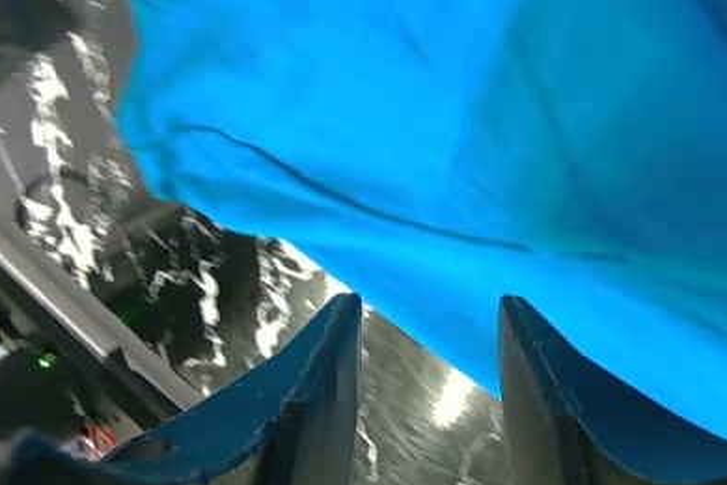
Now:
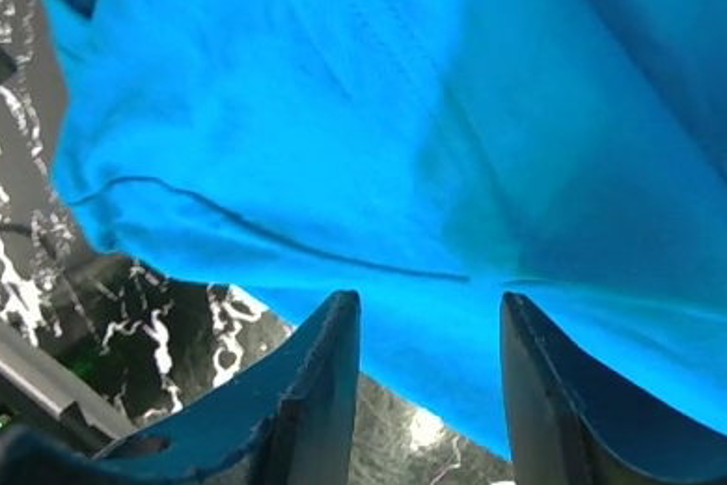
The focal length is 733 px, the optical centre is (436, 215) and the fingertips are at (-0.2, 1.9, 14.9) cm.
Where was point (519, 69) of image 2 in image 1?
[597, 36]
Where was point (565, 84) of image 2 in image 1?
[645, 53]
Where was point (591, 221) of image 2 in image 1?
[659, 195]
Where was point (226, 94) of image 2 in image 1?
[295, 47]
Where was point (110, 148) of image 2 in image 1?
[176, 95]
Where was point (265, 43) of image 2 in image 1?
out of view
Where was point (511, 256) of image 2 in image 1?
[574, 228]
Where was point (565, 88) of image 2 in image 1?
[645, 57]
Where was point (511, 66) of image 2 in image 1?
[590, 31]
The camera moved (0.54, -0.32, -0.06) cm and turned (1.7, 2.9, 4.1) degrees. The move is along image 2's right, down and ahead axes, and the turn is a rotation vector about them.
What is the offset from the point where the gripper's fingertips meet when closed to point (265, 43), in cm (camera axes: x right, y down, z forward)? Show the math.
In image 1: out of view, so can't triangulate
Depth by eye ≈ 16.0 cm
Right of the camera = (x - centre x) · depth / focal length = (265 - 436) · 16.0 / 733 = -3.7 cm
Down from the camera = (y - centre y) · depth / focal length = (43 - 215) · 16.0 / 733 = -3.8 cm
Offset = (right, down, depth) - fingertips = (-3.7, -3.8, 16.0) - (-0.2, 1.9, 14.9) = (-3.5, -5.7, 1.1) cm
Is that point where the fingertips would close? no
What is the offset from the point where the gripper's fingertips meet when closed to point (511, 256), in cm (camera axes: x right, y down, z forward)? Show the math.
In image 1: (574, 228)
Lens distortion: small
Without the rotation = (574, 228) rotated by (-1.7, -2.9, -4.1) degrees = (537, 241)
Shift in x = 537 - 511 = 26 px
Pixels from centre = 537 - 436 = 101 px
Depth = (focal length · move right - pixels from centre · move ahead) / shift = (733 · 0.54 - 101 · (-0.06)) / 26 = (395.82 - (-6.06)) / 26 = 401.88 / 26 = 15.5 cm
Right of the camera = (x - centre x) · depth / focal length = (511 - 436) · 15.5 / 733 = 1.6 cm
Down from the camera = (y - centre y) · depth / focal length = (256 - 215) · 15.5 / 733 = 0.9 cm
Offset = (right, down, depth) - fingertips = (1.6, 0.9, 15.5) - (-0.2, 1.9, 14.9) = (1.8, -1.0, 0.6) cm
Is that point where the fingertips would close? maybe
